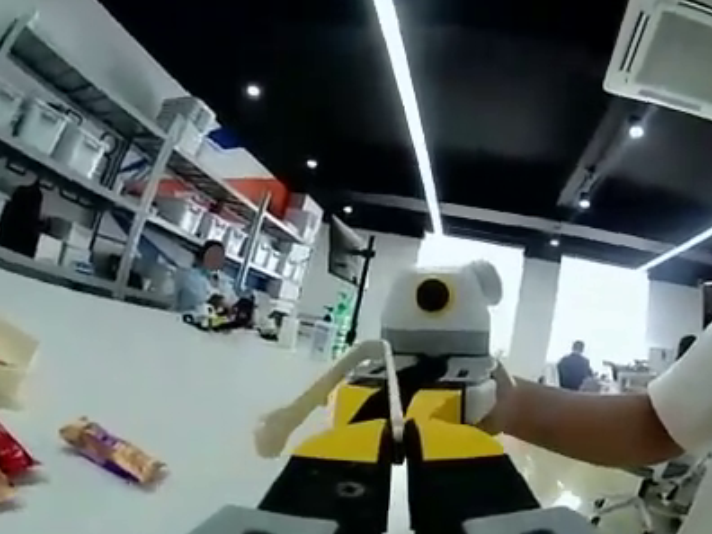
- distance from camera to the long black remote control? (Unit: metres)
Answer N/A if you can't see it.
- N/A
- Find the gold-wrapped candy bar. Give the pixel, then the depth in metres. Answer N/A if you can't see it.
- <114, 450>, 0.2 m
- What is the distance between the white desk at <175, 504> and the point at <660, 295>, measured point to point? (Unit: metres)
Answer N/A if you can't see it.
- Around 6.5 m.
